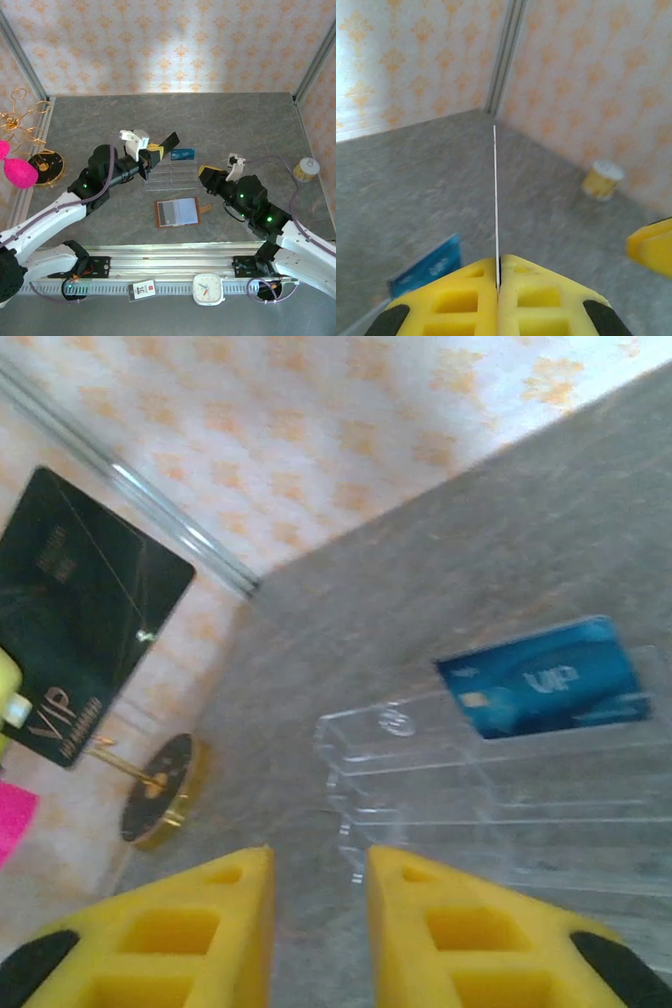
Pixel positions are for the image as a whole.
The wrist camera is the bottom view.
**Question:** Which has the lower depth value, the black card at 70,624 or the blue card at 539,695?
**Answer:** It looks like the black card is nearer.

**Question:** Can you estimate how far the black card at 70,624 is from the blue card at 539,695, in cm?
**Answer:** ~20.3 cm

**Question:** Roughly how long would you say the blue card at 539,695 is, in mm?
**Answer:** Looks like 85 mm.

